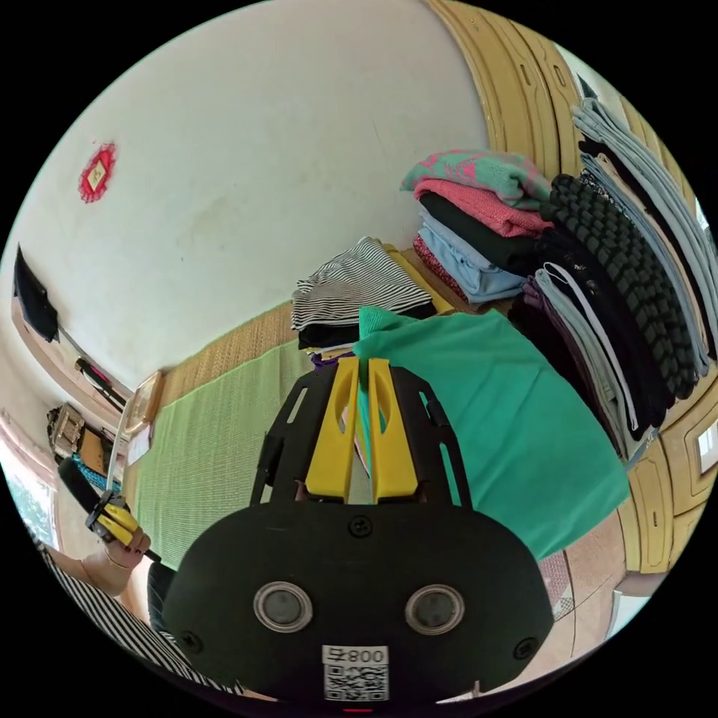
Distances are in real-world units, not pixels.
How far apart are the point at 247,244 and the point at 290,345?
491 mm

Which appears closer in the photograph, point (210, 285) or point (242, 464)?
point (242, 464)

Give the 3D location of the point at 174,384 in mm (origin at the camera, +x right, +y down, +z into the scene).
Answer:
(-1135, 118, 968)

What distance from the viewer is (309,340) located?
0.466 metres

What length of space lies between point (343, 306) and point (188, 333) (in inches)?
41.23

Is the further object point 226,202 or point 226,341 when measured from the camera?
point 226,341

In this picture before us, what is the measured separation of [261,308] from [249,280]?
0.549 ft

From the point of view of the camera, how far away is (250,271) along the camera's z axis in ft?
2.743

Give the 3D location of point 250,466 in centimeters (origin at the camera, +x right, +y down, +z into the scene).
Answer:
(-33.4, 30.2, 53.1)

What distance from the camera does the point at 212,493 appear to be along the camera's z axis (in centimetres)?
50.1

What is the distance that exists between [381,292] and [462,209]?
36.7 centimetres

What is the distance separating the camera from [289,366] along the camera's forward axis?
0.727 meters

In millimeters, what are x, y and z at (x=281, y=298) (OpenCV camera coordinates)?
(-408, -330, 986)

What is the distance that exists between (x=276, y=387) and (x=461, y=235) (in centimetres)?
77.4

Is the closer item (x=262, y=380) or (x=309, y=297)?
(x=309, y=297)

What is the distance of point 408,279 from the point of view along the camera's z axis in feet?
1.730

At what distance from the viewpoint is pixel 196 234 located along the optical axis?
62.7cm

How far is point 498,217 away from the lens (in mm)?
377

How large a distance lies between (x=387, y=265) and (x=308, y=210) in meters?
0.455

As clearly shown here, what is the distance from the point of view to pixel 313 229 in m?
0.777

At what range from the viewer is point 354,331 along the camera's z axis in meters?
0.491

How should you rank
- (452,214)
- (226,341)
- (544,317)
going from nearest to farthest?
(544,317), (452,214), (226,341)

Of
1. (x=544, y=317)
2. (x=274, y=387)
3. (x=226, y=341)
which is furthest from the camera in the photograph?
(x=226, y=341)
